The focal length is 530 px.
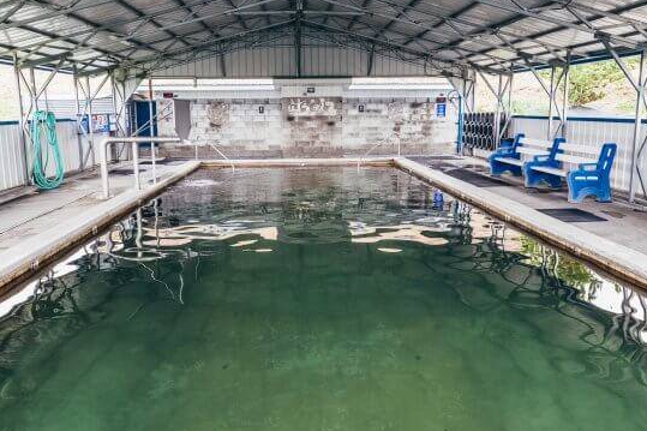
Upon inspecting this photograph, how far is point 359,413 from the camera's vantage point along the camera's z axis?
12.4ft

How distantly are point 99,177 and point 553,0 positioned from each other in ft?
40.3

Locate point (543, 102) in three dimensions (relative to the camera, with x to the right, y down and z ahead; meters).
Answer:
(18.34, -9.50, 43.12)

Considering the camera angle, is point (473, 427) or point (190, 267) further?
point (190, 267)

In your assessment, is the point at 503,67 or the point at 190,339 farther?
the point at 503,67

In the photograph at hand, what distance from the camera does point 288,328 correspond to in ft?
17.0

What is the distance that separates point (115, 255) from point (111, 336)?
2.92 m

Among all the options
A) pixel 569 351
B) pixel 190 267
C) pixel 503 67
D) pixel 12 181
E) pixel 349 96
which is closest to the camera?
pixel 569 351

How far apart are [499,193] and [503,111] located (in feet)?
26.2

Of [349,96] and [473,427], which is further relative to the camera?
[349,96]

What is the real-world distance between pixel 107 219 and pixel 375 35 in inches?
559

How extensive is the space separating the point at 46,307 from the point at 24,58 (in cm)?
1063

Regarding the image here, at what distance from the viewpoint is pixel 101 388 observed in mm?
4183

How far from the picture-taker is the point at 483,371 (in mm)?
4349

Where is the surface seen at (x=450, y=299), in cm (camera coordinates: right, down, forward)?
(141, 91, 585)

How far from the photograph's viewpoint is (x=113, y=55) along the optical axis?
17.1 metres

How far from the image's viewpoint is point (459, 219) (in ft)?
32.3

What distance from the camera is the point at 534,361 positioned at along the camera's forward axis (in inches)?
177

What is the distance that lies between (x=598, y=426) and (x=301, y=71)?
65.7ft

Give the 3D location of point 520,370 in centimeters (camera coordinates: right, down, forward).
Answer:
(161, 125, 437)

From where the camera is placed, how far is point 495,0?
438 inches

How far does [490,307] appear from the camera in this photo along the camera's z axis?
5.62 m

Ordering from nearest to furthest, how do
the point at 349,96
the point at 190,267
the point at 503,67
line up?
the point at 190,267 < the point at 503,67 < the point at 349,96
